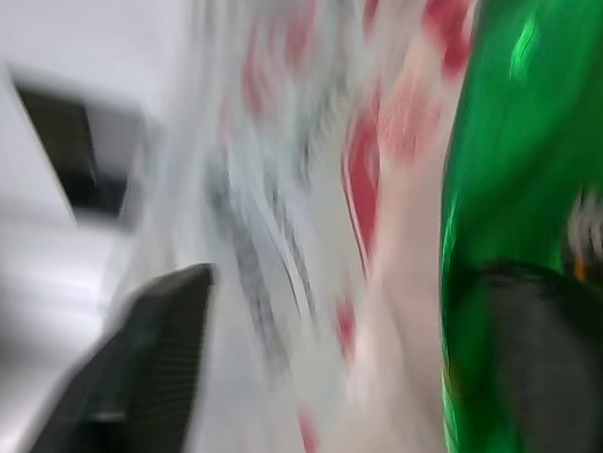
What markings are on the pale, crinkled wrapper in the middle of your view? It has blurry red patches and some greyish markings that look like print.
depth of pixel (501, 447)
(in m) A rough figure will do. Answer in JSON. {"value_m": 0.10}
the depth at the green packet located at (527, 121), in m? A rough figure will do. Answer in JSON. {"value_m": 0.09}
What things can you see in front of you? I can see a shiny green packet, a pale, crinkled plastic-looking wrapper with red markings, a dark rectangular patch on a white background, and my dark gripper fingers.
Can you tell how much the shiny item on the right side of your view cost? No, nothing in this photo tells me its price.
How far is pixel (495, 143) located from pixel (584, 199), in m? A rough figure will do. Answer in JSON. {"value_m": 0.02}
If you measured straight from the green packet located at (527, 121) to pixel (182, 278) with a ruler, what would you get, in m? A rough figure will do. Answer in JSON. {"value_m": 0.08}
